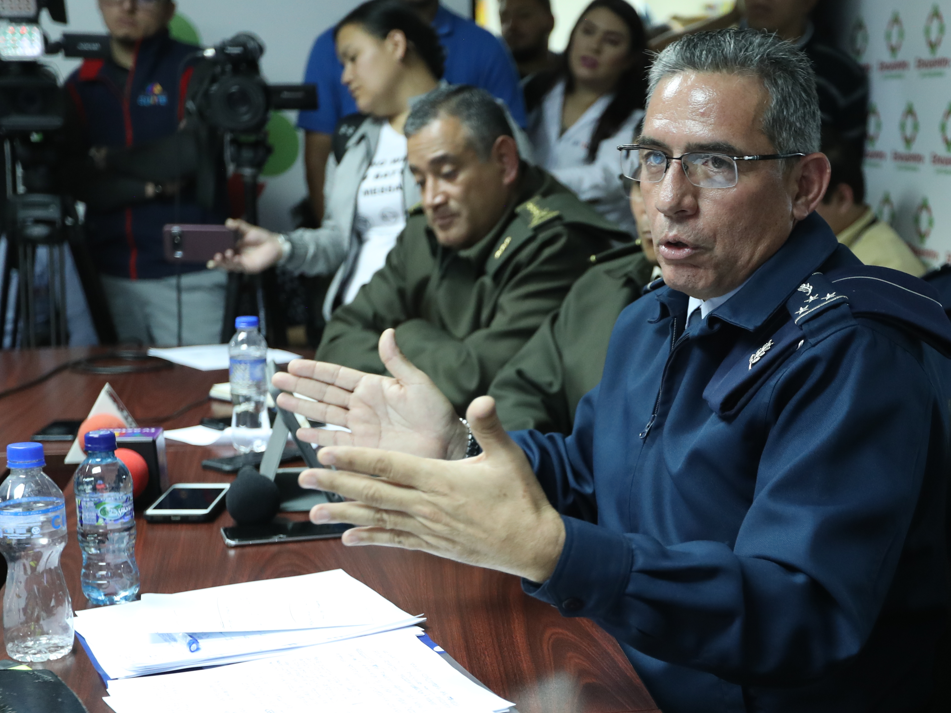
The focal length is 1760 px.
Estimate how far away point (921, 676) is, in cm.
149.4
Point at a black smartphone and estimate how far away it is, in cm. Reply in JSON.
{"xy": [280, 533], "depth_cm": 168.0}
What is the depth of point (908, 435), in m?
1.406
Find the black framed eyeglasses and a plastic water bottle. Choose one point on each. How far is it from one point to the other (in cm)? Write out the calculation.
Black framed eyeglasses: at (690, 165), depth ≈ 153.4 cm
Plastic water bottle: at (32, 559), depth ≈ 146.5 cm
Gap in the image plane ≈ 64.5 cm
Depth gap = 153.4 - 146.5 = 6.9 cm
Total distance = sqrt(gap in the image plane^2 + depth gap^2) = sqrt(64.5^2 + 6.9^2) = 64.9 cm
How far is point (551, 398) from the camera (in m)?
2.245
